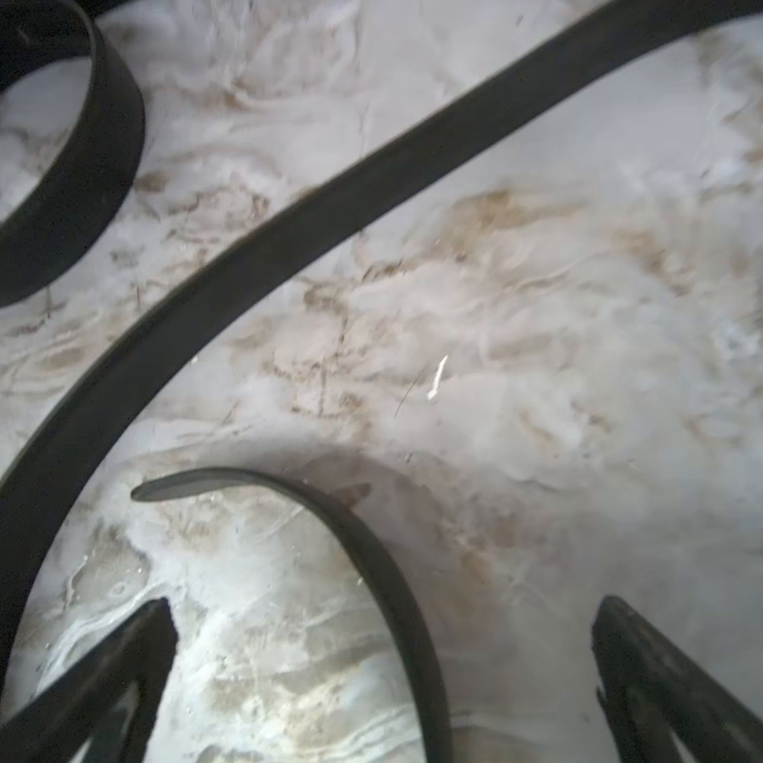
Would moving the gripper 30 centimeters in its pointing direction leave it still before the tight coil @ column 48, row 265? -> No
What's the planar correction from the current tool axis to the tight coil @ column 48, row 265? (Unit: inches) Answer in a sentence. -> In the tool frame, pointing the fingers straight at the tight coil @ column 48, row 265 calls for a shift of 6.9 inches to the left and 1.5 inches up.
